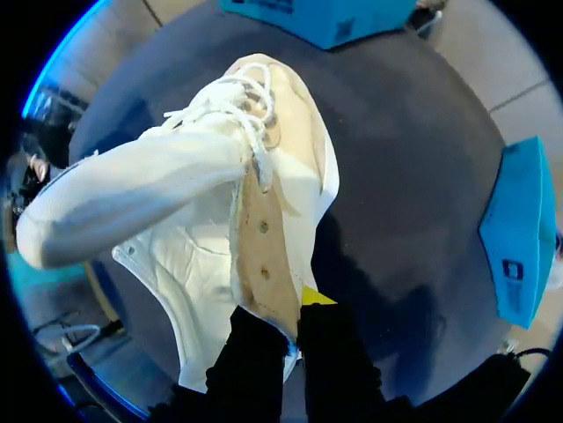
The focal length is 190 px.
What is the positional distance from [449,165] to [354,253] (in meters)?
0.218

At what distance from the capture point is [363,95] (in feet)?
0.698

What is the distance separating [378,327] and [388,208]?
167 millimetres

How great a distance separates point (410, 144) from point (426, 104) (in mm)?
107

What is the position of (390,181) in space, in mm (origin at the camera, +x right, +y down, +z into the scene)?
(123, -45, 211)

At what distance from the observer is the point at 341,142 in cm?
21.2

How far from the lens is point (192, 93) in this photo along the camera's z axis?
21.6 centimetres

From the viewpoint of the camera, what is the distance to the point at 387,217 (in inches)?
8.29

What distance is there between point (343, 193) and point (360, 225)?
0.043 m

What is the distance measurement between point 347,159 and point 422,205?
12.4cm

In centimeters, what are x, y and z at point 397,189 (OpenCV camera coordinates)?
(13.3, -3.6, 21.1)

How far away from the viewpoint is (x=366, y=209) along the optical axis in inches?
8.31

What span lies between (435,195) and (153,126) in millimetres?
456

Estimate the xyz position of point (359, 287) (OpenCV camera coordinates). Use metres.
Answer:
(0.082, 0.089, 0.210)

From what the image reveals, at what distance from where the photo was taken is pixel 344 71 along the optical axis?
0.213 meters

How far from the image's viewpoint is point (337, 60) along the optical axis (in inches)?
8.41

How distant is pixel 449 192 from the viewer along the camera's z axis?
20.9cm

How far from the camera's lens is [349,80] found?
8.39 inches
